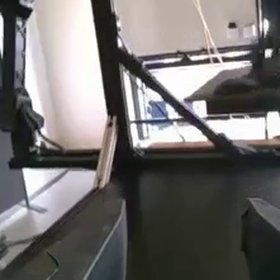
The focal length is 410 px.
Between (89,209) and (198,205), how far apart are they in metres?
0.171

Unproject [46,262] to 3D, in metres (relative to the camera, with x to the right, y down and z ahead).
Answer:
(-0.016, 0.021, 0.070)

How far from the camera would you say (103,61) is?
2.557 ft

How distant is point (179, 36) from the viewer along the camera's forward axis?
3625 millimetres

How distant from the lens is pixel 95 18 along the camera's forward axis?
30.05 inches

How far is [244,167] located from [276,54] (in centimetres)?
35.7

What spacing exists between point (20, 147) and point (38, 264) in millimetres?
886

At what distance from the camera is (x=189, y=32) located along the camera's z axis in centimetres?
357.5

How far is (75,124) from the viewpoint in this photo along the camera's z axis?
3.871m

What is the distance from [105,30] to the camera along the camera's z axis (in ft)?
2.511

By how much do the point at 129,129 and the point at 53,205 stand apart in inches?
94.01

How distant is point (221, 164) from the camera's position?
0.771m

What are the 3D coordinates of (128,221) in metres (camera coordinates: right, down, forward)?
(-0.016, 0.118, 0.597)

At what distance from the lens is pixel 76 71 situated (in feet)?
12.121

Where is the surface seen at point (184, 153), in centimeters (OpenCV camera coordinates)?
(8.9, 2.8, 81.5)

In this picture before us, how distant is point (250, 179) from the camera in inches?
26.99
